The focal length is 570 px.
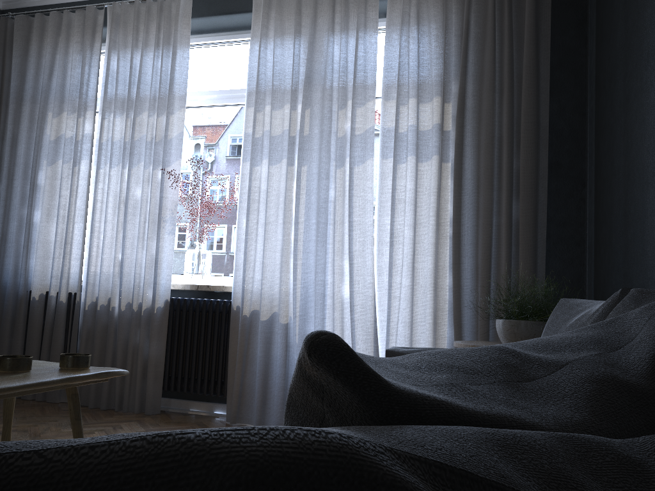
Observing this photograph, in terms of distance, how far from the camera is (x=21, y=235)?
4.03 metres

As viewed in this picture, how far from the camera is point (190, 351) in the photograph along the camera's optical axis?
3597 millimetres

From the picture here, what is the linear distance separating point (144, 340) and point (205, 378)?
1.55 ft

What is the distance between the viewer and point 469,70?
3252mm

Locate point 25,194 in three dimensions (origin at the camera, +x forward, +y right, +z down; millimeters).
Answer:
(4050, -2158, -428)

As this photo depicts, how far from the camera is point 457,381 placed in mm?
468

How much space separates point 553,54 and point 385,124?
3.49 feet

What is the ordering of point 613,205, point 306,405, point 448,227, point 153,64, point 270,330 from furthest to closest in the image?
point 153,64, point 270,330, point 448,227, point 613,205, point 306,405

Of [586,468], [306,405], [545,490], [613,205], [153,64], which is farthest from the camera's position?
[153,64]

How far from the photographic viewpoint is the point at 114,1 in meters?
4.22

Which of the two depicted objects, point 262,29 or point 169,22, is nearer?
point 262,29

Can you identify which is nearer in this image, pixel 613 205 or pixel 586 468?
pixel 586 468

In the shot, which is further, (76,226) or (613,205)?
(76,226)

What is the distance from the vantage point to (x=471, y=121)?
10.6ft

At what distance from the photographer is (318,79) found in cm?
352

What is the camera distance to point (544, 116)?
10.3 ft

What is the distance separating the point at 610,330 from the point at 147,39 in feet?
12.8

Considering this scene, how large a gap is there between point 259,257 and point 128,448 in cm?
330

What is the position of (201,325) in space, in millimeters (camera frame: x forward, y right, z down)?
(3631, -809, 456)

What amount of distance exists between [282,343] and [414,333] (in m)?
0.78

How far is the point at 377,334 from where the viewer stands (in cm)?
324

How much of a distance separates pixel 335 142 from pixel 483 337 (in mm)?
1426

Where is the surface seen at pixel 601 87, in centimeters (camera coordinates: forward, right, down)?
(289, 139, -85)
